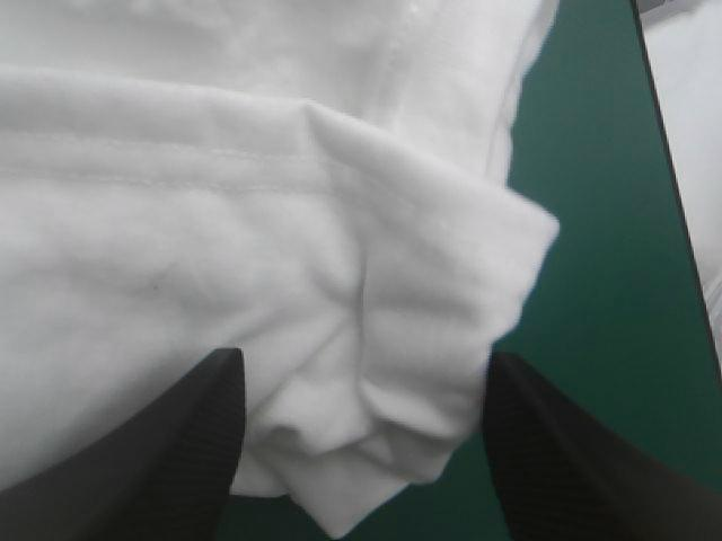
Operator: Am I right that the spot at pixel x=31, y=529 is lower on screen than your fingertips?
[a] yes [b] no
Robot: a
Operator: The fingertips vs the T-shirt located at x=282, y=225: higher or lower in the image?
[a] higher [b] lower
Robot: b
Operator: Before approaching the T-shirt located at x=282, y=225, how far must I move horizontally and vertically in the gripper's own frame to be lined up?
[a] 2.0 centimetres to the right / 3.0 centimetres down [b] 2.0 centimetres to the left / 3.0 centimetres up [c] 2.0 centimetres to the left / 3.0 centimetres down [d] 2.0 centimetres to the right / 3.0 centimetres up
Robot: b
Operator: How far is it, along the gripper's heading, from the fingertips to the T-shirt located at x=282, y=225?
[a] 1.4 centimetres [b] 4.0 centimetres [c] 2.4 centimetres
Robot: c
